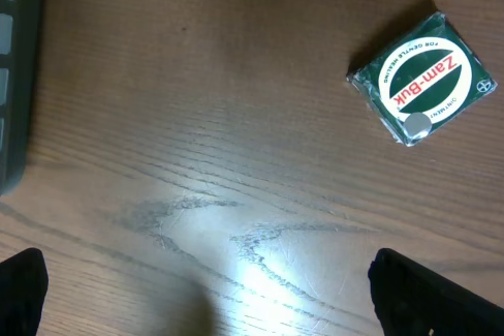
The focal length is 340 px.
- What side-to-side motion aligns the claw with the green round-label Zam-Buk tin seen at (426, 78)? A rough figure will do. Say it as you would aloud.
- Right by fourteen centimetres
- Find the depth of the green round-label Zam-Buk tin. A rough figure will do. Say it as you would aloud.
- Twenty-one centimetres
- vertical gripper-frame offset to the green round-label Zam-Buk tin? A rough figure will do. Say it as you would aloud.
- Up by two centimetres
